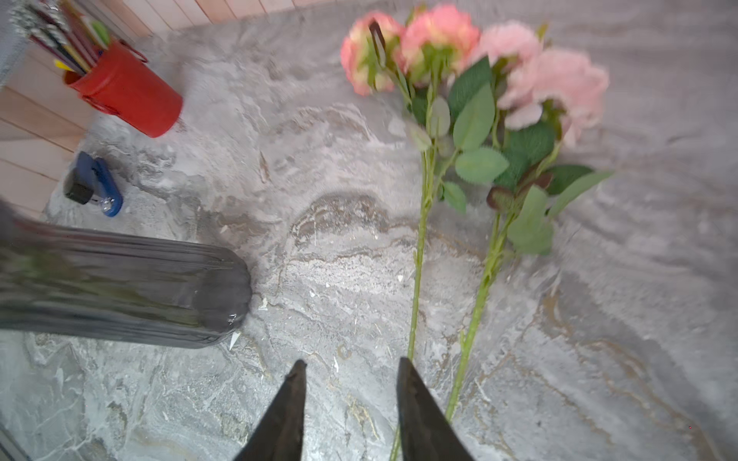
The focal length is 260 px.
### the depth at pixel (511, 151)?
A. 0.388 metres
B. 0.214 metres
B

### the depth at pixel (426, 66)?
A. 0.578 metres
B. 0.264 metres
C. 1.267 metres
B

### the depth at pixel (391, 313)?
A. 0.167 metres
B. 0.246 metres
B

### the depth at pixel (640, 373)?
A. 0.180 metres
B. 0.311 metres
A

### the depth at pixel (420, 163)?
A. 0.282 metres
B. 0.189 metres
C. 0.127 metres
A

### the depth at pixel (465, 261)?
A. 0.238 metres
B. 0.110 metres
A

